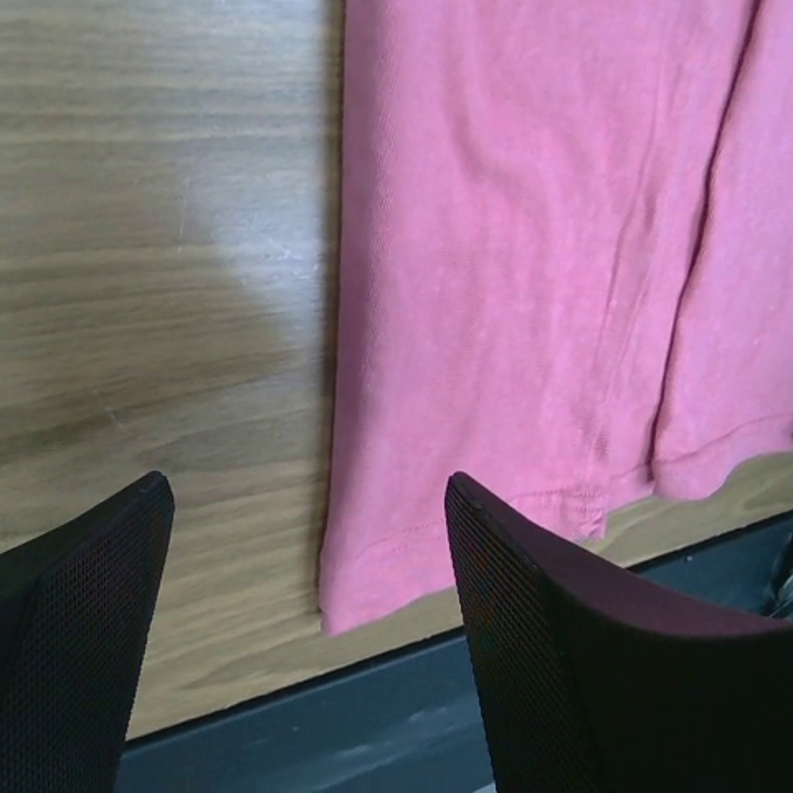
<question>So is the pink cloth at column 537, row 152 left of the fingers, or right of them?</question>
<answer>right</answer>
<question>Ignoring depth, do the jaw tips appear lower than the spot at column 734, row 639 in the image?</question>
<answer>no</answer>
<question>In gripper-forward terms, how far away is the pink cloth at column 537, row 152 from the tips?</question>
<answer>8.1 centimetres</answer>
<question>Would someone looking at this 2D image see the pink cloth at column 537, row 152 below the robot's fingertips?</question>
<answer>no</answer>
